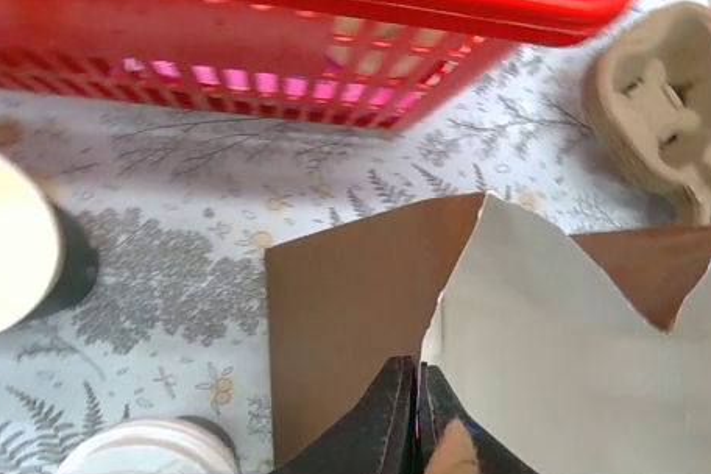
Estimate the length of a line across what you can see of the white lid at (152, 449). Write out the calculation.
Actual size ~ 6.4 cm
Edges: (77, 449), (228, 449)
Size in the image = 228 - 77 = 151 px
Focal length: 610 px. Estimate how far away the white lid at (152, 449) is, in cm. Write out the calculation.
Distance = focal length * actual size / size in the image = 610 * 6.4 / 151 = 25.9 cm
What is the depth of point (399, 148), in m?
0.412
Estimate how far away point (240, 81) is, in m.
0.316
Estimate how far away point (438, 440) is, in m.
0.093
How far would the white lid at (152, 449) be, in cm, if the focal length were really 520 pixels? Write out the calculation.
Distance = focal length * actual size / size in the image = 520 * 6.4 / 151 = 22.0 cm
